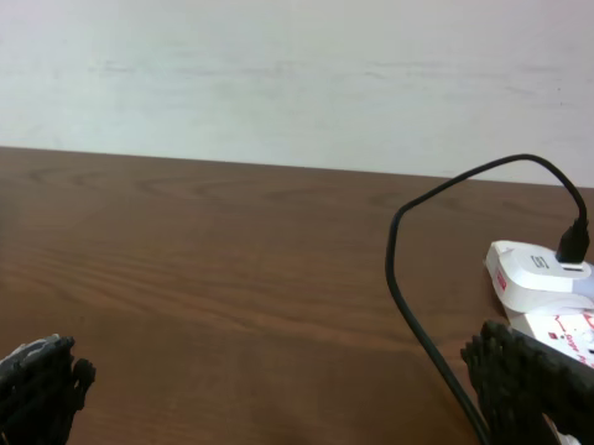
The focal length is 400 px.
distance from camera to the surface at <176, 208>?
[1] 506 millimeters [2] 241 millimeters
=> 1
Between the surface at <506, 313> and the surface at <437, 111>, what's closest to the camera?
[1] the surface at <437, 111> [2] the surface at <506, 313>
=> 2
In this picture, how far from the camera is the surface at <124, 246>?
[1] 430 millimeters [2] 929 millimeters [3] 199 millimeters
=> 1
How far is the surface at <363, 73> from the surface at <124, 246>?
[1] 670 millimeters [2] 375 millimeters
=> 2
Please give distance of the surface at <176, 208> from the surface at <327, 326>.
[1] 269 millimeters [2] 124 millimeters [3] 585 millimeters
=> 1
